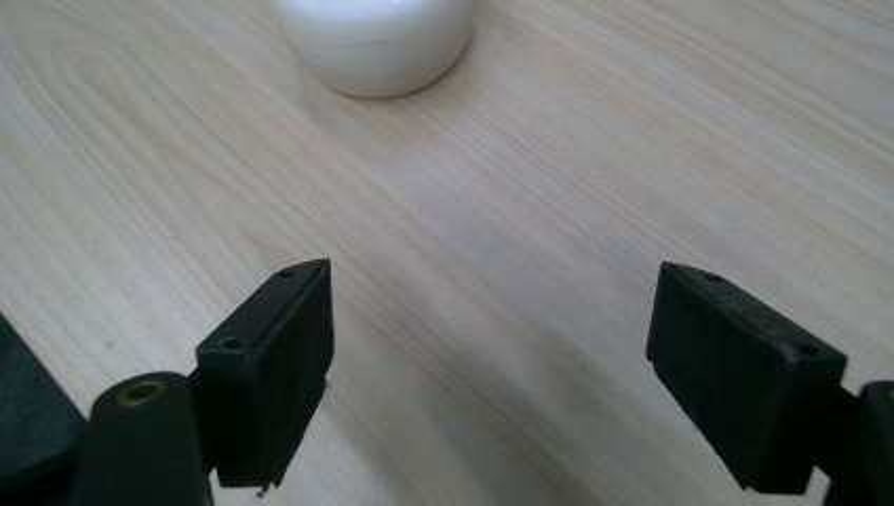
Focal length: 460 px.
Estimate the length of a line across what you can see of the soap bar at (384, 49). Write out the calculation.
Actual span ≈ 5.5 cm
Edge pixels: (292, 49), (464, 49)
Span in pixels = 464 - 292 = 172 px
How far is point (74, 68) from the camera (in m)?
0.168
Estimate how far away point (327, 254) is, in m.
0.142
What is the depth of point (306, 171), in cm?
15.1
